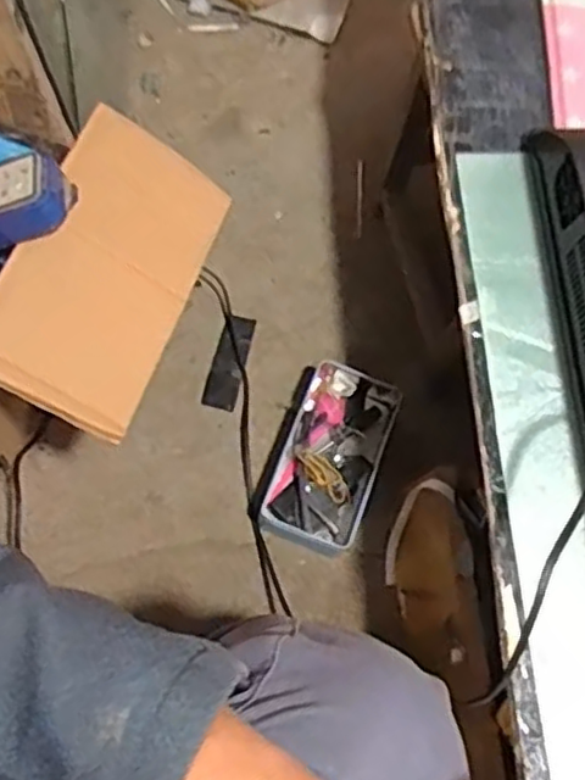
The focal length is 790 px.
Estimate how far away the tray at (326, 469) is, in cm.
84.7
